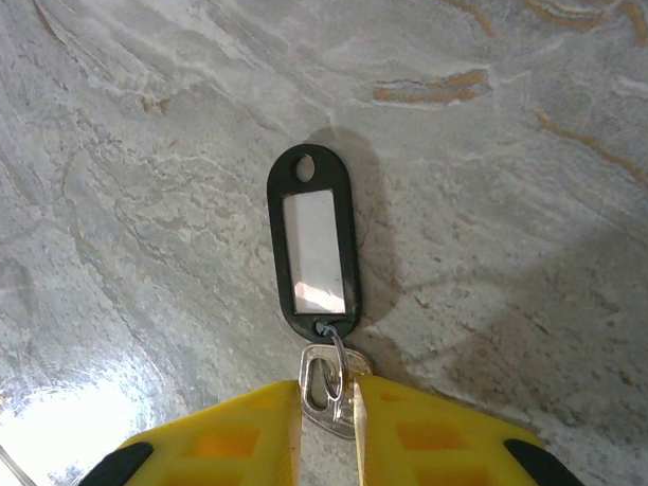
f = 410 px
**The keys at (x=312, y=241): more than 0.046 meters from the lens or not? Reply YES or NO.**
YES.

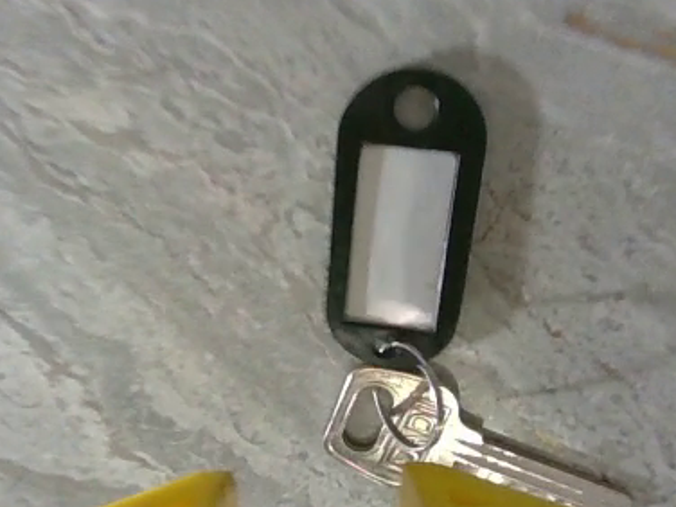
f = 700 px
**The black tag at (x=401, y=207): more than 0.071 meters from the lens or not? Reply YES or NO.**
YES.

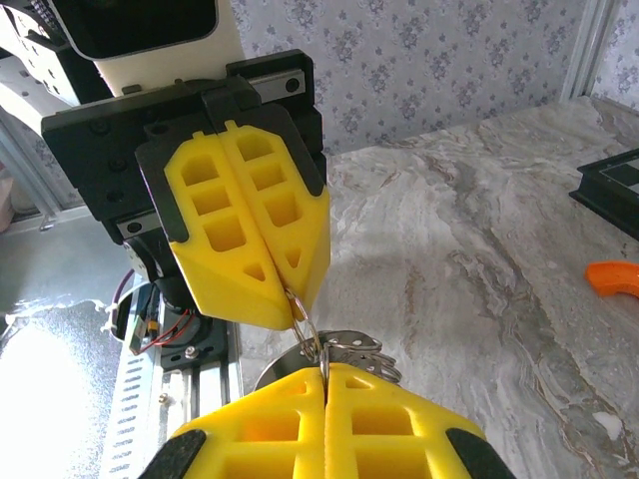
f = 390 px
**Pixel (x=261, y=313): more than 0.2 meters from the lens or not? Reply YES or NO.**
NO.

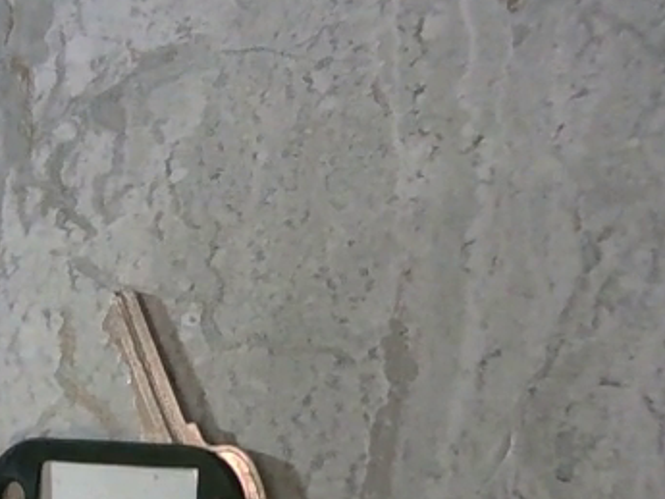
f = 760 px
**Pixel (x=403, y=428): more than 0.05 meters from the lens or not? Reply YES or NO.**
YES.

